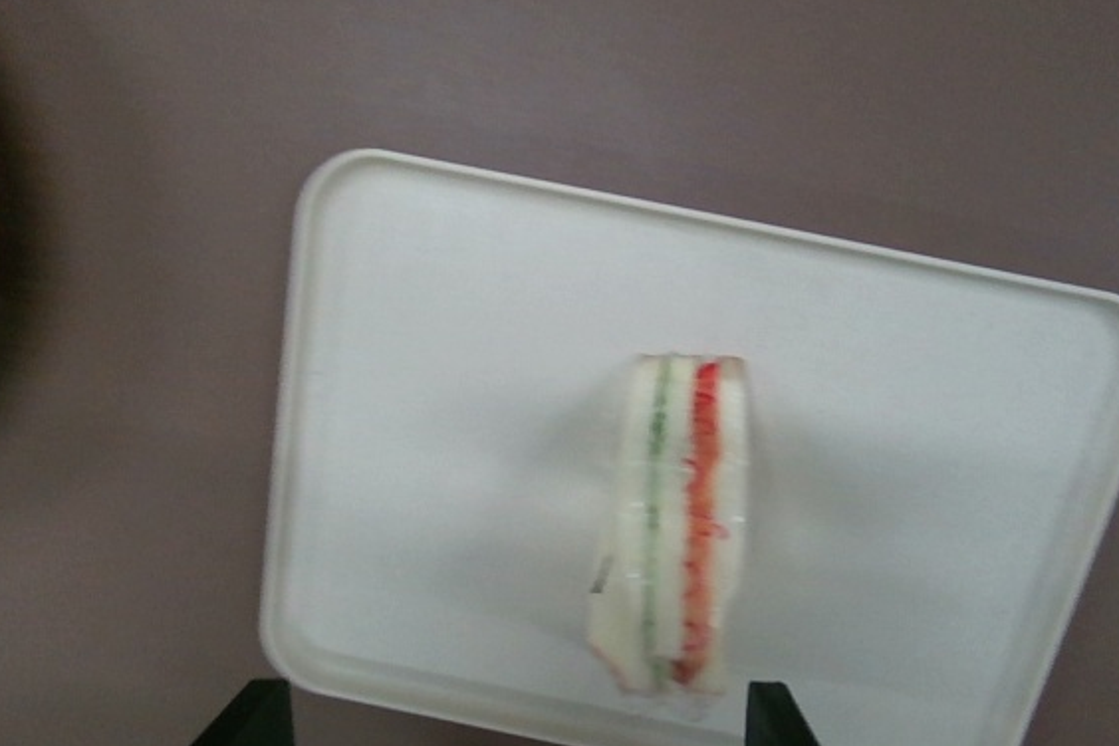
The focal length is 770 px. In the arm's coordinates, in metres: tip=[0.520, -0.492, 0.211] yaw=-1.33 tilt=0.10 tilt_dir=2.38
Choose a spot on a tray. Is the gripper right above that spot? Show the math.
Tray: pixel (441, 338)
Where the gripper would land: (589, 461)
Gap right in the image ≈ -0.067 m
Gap up in the image ≈ 0.058 m
Image right, in the arm's axes = (cos(yaw), sin(yaw)) = (cos(-1.33), sin(-1.33)) = (0.238, -0.971)
Image up, in the arm's axes = (-sin(yaw), cos(yaw)) = (0.971, 0.238)
Move = gap right · image right + gap up · image up = -0.067 · (0.238, -0.971) + 0.058 · (0.971, 0.238) = (0.040, 0.079) m
New position = tip + move = (0.520, -0.492) + (0.040, 0.079) = (0.560, -0.413) m
Length of the move = √(0.040² + 0.079²) = 0.089 m
Lined up (within 0.02 m)? 0.089 ≥ 0.02, so no
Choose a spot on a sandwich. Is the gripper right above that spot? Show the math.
Sandwich: pixel (677, 534)
Where the gripper would land: (589, 461)
Gap right in the image ≈ 0.038 m
Gap up in the image ≈ -0.011 m
Image right, in the arm's axes = (cos(yaw), sin(yaw)) = (cos(-1.33), sin(-1.33)) = (0.238, -0.971)
Image up, in the arm's axes = (-sin(yaw), cos(yaw)) = (0.971, 0.238)
Move = gap right · image right + gap up · image up = 0.038 · (0.238, -0.971) + (-0.011) · (0.971, 0.238) = (-0.002, -0.040) m
New position = tip + move = (0.520, -0.492) + (-0.002, -0.040) = (0.518, -0.532) m
Length of the move = √((-0.002)² + (-0.040)²) = 0.040 m
Lined up (within 0.02 m)? 0.040 ≥ 0.02, so no
